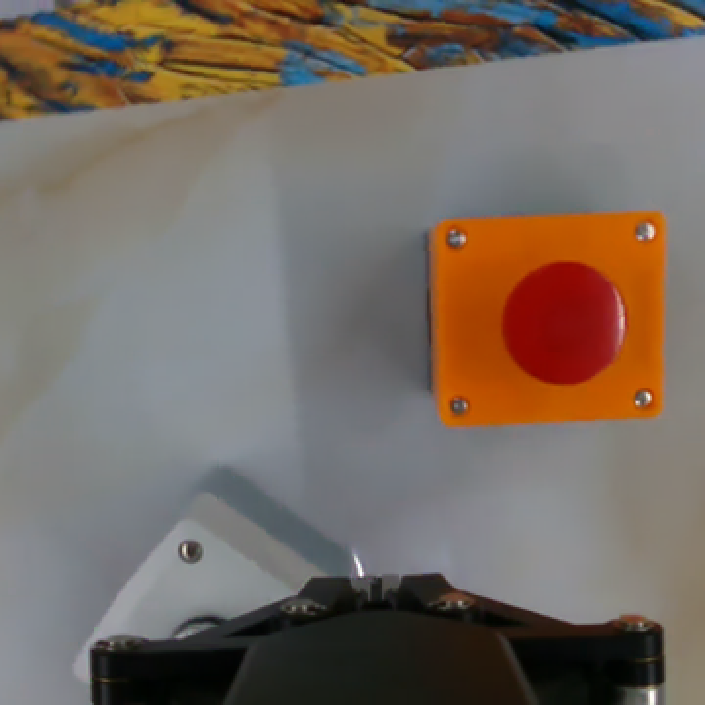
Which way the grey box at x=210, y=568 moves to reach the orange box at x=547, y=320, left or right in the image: right.
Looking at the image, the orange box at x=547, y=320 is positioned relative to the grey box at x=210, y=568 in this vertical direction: up.
